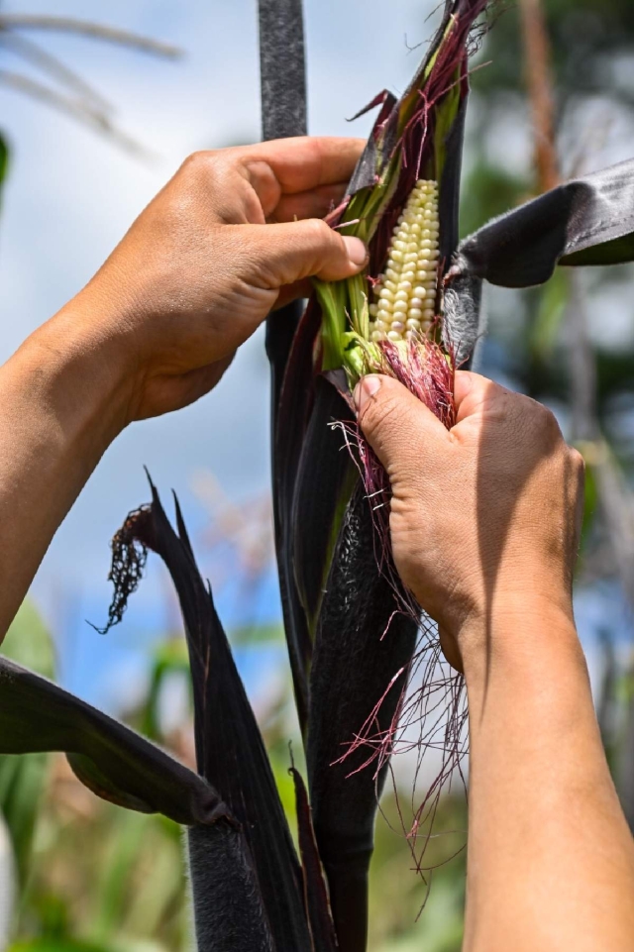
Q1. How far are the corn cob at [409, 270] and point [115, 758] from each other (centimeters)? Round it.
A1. Around 29 centimeters, point to point.

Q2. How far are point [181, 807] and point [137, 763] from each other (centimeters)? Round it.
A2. Around 3 centimeters, point to point.

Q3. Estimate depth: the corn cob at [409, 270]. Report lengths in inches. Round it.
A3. 32 inches or so.

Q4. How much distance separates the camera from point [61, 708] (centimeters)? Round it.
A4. It's about 73 centimeters away.

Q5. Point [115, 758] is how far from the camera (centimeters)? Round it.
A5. It's roughly 74 centimeters from the lens.

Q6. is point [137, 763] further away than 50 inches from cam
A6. Nope

